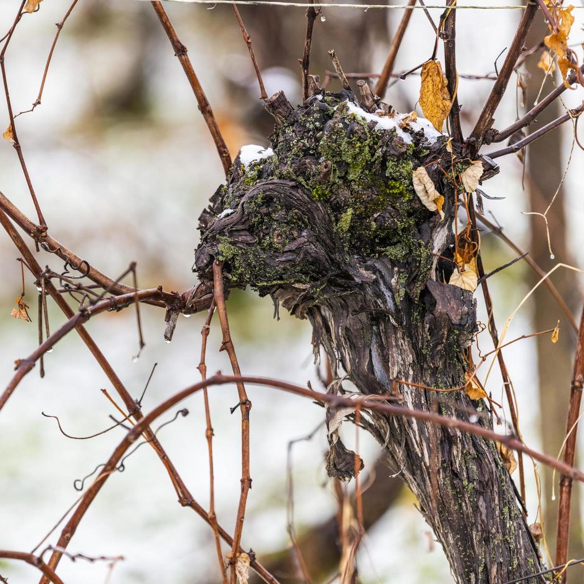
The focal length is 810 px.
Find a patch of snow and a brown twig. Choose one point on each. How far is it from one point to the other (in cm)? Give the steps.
Patch of snow: at (395, 123), depth ≈ 48.1 cm
Brown twig: at (502, 369), depth ≈ 52.5 cm
Difference in the image plane ≈ 17.2 cm
Depth difference = 52.5 - 48.1 = 4.4 cm
Distance = sqrt(difference in the image plane^2 + depth difference^2) = sqrt(17.2^2 + 4.4^2) = 17.8 cm
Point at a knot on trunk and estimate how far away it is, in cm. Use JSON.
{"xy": [345, 226], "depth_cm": 48.3}
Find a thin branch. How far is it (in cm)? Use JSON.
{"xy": [10, 111], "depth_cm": 49.2}
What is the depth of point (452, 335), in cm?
49.6
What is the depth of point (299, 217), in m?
0.47
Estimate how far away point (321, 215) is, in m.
0.48
